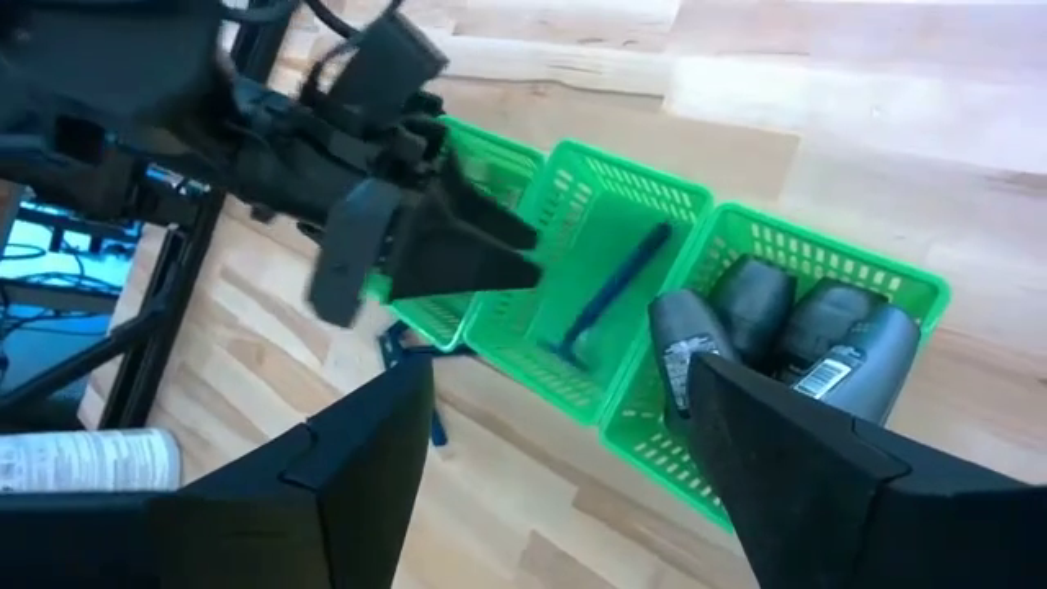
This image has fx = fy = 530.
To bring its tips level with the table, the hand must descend 24.4cm.
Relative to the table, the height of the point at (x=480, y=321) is 5.4cm.
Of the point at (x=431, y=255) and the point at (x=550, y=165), the point at (x=431, y=255) is higher.
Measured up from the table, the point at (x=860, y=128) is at 0.0cm.
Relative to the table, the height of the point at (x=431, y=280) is 15.0cm.
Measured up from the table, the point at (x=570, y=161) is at 4.4cm.
